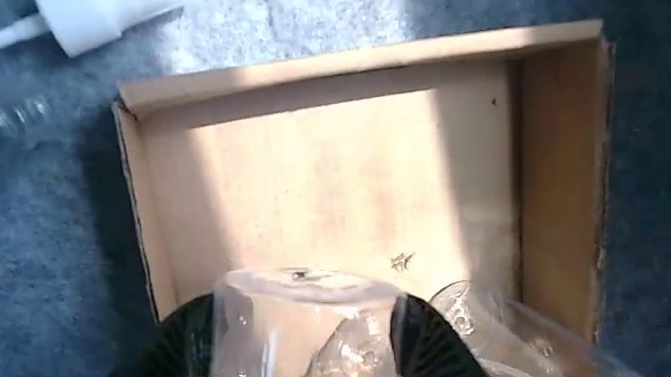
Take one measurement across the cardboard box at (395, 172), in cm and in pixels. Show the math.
True span ≈ 15.8 cm
Edge pixels: (124, 162), (605, 180)
Span in pixels = √((605 - 124)² + (180 - 162)²) = 481 px
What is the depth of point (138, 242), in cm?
18.2
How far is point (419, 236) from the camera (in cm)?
21.0
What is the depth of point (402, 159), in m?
0.200
